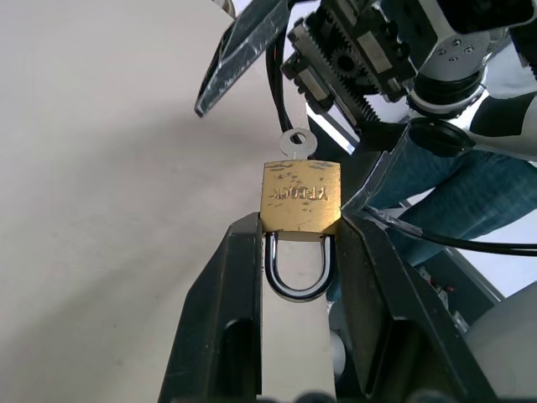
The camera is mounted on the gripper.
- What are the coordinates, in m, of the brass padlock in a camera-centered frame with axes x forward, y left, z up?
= (0.097, -0.009, 0.003)
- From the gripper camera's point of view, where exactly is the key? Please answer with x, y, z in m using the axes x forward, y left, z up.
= (0.115, -0.009, 0.021)
